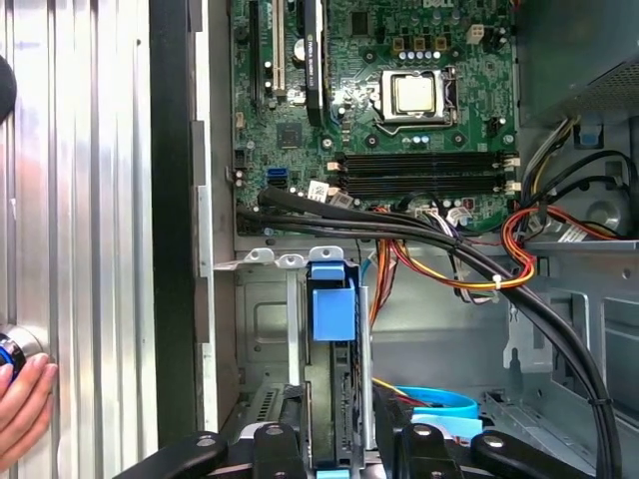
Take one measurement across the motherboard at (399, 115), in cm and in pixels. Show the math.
True size ≈ 24.5 cm
Edges: (234, 115), (514, 115)
Size in the image = 514 − 234 = 280 px
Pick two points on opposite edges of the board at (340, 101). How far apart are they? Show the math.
True size ≈ 24.6 cm
Edges: (233, 104), (514, 97)
Size in the image = √((514 − 233)² + (104 − 97)²) = 281 px
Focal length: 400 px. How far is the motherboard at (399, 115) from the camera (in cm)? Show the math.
Depth = focal length × true size / size in the image = 400 × 24.5 / 280 = 35.0 cm
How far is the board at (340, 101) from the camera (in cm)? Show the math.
Depth = focal length × true size / size in the image = 400 × 24.6 / 281 = 35.0 cm
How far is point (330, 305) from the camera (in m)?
0.200
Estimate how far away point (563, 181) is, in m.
0.350
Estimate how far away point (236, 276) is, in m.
0.353
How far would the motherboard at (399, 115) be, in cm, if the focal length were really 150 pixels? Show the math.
Depth = focal length × true size / size in the image = 150 × 24.5 / 280 = 13.1 cm
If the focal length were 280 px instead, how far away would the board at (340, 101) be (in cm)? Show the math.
Depth = focal length × true size / size in the image = 280 × 24.6 / 281 = 24.5 cm
